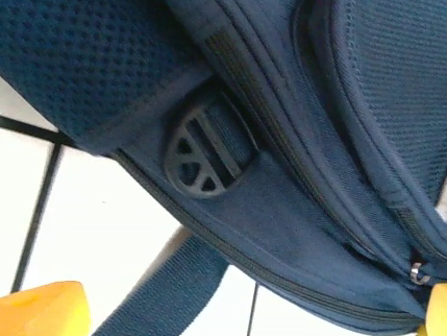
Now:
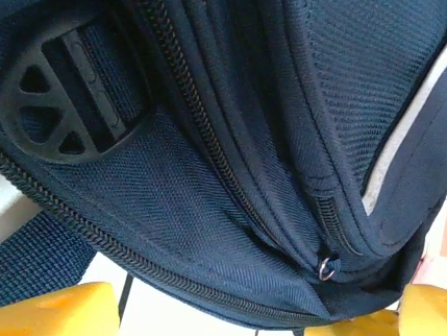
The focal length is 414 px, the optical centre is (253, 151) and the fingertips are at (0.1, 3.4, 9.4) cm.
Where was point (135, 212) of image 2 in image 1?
[253, 230]
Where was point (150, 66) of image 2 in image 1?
[253, 127]
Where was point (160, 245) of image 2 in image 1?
[274, 254]
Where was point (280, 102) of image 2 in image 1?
[351, 138]
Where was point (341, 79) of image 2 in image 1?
[397, 113]
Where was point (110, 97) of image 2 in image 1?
[229, 151]
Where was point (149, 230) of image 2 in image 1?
[265, 243]
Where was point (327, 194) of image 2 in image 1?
[402, 205]
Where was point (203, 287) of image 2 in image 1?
[310, 291]
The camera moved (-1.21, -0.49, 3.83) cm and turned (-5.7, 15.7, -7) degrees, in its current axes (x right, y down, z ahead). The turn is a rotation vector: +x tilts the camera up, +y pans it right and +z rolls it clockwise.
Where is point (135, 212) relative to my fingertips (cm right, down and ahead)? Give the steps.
Match in image 1: (253, 230)
Lens distortion: small
Without the rotation = (253, 230) rotated by (5.7, -15.7, 7) degrees = (130, 182)
Disparity in y = 182 − 212 = -30 px
Pixels from centre = 182 − 151 = 31 px
Depth = (focal length × move down − pixels from centre × move ahead) / disparity = (414 × (-0.49) − 31 × 3.83) / (-30) = (-202.86 − 118.73) / (-30) = -321.59 / (-30) = 10.7 cm
Right of the camera = (x − centre x) × depth / focal length = (135 − 253) × 10.7 / 414 = -3.0 cm
Down from the camera = (y − centre y) × depth / focal length = (212 − 151) × 10.7 / 414 = 1.6 cm
Offset = (right, down, depth) − fingertips = (-3.0, 1.6, 10.7) − (0.1, 3.4, 9.4) = (-3.1, -1.8, 1.3) cm
If I closed now, would that point be between the fingertips? no
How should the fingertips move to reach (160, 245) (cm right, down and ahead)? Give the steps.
Match in image 1: (274, 254)
Lens distortion: small
Without the rotation = (274, 254) rotated by (5.7, -15.7, 7) degrees = (149, 208)
Disparity in y = 208 − 245 = -37 px
Pixels from centre = 208 − 151 = 57 px
Depth = (focal length × move down − pixels from centre × move ahead) / disparity = (414 × (-0.49) − 57 × 3.83) / (-37) = (-202.86 − 218.31) / (-37) = -421.17 / (-37) = 11.4 cm
Right of the camera = (x − centre x) × depth / focal length = (160 − 253) × 11.4 / 414 = -2.6 cm
Down from the camera = (y − centre y) × depth / focal length = (245 − 151) × 11.4 / 414 = 2.6 cm
Offset = (right, down, depth) − fingertips = (-2.6, 2.6, 11.4) − (0.1, 3.4, 9.4) = (-2.7, -0.8, 2.0) cm
If I closed now, would that point be between the fingertips? no
